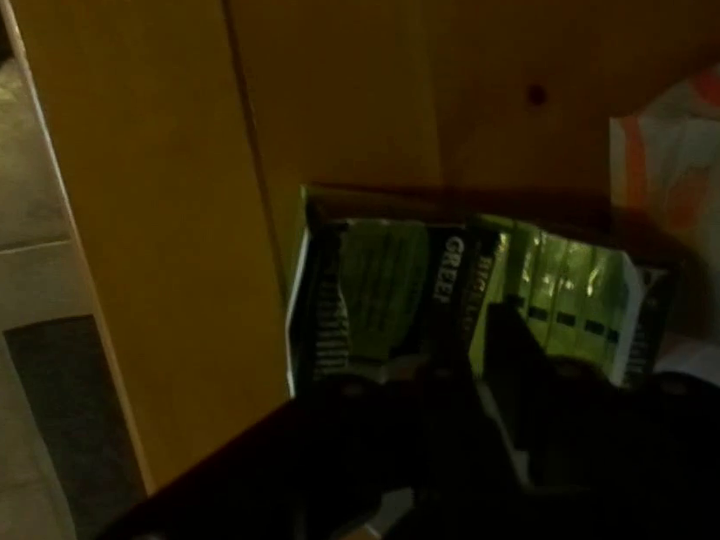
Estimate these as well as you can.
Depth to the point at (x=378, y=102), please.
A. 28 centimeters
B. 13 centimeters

A. 28 centimeters

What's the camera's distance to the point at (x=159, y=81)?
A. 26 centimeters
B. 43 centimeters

A. 26 centimeters

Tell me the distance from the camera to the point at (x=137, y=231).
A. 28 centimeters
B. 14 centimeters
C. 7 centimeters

A. 28 centimeters

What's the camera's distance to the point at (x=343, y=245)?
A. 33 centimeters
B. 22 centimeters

B. 22 centimeters

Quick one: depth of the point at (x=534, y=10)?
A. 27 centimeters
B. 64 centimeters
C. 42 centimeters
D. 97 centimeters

A. 27 centimeters

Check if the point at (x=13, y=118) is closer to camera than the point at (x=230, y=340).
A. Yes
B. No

B. No

